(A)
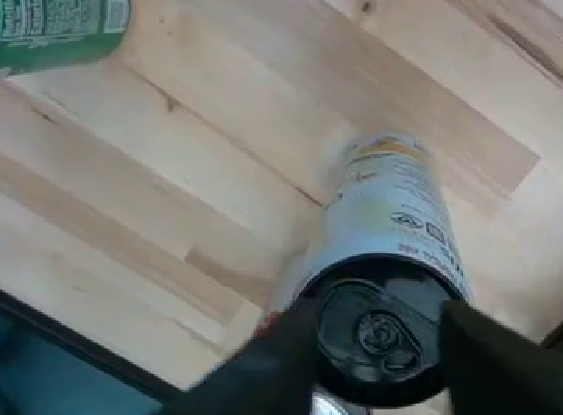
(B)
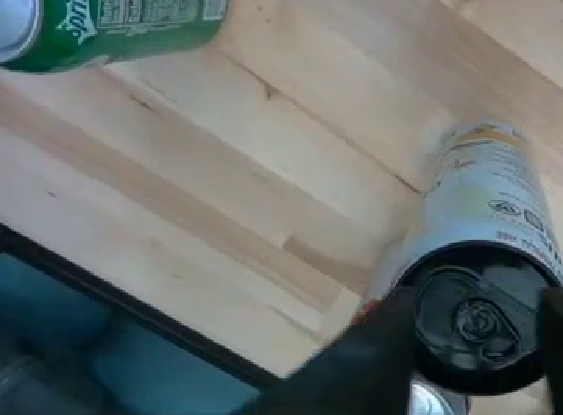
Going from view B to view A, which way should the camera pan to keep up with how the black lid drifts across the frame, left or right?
Left.
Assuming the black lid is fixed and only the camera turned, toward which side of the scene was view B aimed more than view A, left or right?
Left.
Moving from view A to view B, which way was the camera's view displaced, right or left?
Left.
